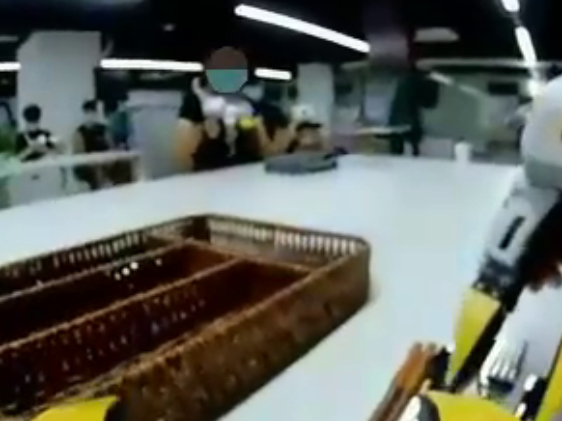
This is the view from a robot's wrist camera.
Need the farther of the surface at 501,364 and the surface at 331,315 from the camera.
Probably the surface at 331,315.

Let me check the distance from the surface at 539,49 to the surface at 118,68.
Somewhere around 4488 millimetres.

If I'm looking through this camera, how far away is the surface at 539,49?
About 3691 millimetres.

